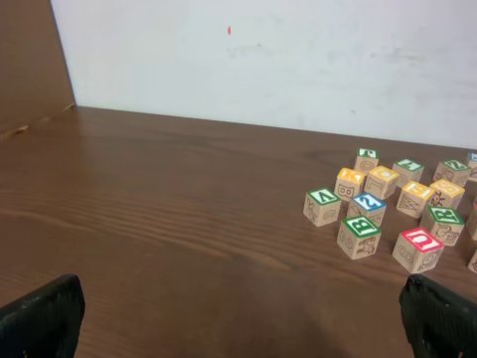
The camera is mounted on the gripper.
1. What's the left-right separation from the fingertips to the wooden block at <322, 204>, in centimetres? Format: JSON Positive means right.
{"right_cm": 9.1}
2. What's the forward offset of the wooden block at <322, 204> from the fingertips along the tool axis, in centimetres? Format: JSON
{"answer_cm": 24.0}
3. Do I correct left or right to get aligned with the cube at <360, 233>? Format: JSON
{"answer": "right"}
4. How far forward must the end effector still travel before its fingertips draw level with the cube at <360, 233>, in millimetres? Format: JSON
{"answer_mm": 193}
